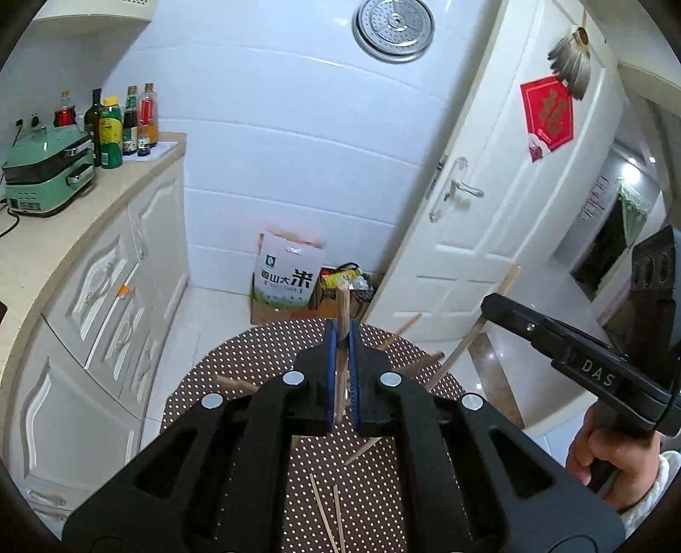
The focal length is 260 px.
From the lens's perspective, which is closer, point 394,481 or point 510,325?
point 510,325

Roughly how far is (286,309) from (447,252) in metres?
0.736

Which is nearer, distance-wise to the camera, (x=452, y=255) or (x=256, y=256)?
(x=452, y=255)

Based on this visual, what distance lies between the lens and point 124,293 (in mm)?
556

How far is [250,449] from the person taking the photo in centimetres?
4.7

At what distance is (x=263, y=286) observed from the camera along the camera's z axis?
1070 mm

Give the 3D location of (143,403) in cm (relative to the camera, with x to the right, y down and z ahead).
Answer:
(-74.1, 52.4, 65.4)

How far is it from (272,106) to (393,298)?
0.898m

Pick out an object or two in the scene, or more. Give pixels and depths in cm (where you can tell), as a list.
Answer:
- dotted round table (264, 353): 40.8 cm
- pale countertop (38, 255)
- white door (502, 204): 87.4 cm
- rice bag (286, 277): 104.5 cm
- green cooker (47, 170)

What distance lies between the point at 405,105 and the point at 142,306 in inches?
45.41

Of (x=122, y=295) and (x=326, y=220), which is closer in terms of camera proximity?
(x=122, y=295)

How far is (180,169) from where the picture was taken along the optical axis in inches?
32.39

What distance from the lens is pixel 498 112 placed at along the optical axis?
0.620 meters

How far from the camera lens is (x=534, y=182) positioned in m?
0.823

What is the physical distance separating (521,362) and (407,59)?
1794mm

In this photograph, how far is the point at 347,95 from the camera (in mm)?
766

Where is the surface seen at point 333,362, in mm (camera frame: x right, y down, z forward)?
(-3, 35, 87)

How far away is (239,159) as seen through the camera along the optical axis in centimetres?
87.2
